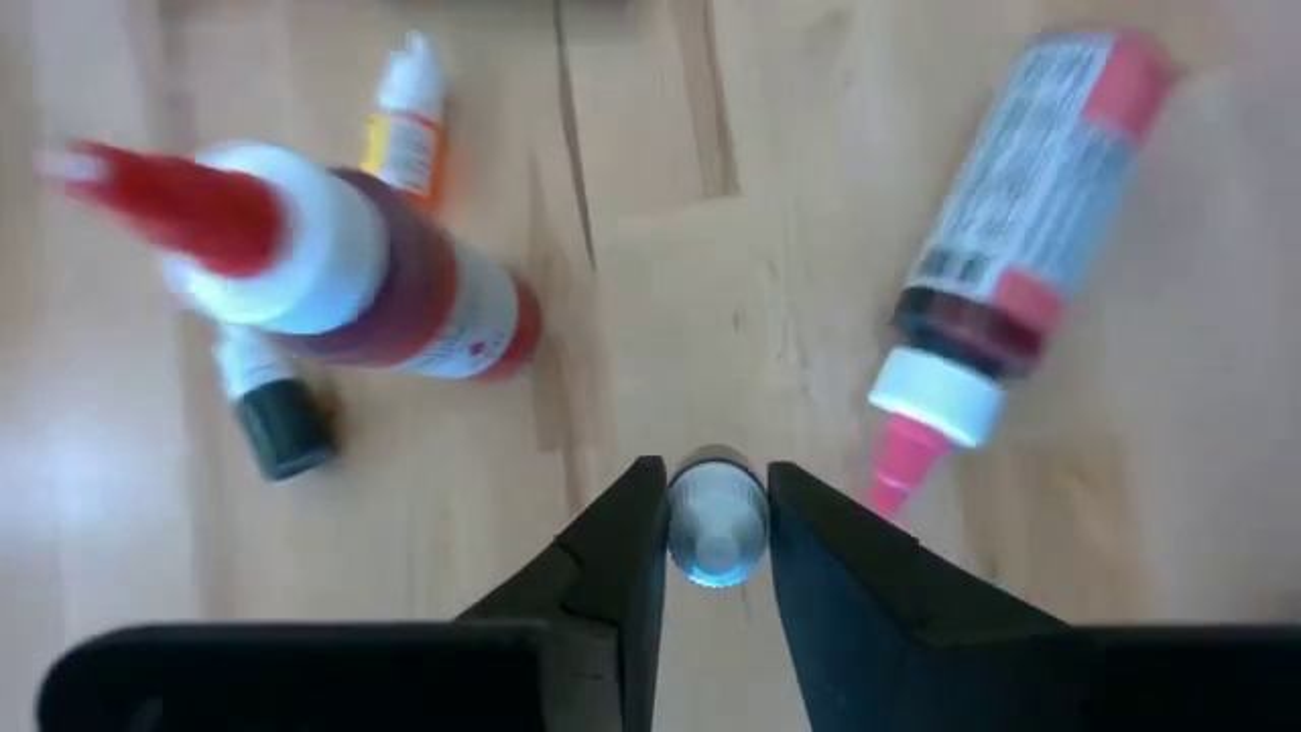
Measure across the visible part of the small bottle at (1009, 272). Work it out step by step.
True size: about 3.2 cm
Endpoints: (931, 233), (1064, 300)
Size in the image = sqrt((1064 - 931)^2 + (300 - 233)^2) = 149 px
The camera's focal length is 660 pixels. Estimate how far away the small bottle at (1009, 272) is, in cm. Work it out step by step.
Depth = focal length * true size / size in the image = 660 * 3.2 / 149 = 14.2 cm
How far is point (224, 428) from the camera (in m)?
0.196
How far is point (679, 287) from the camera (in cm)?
18.4
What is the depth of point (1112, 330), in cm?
17.1
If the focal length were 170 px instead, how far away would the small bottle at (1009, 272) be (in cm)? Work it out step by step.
Depth = focal length * true size / size in the image = 170 * 3.2 / 149 = 3.7 cm
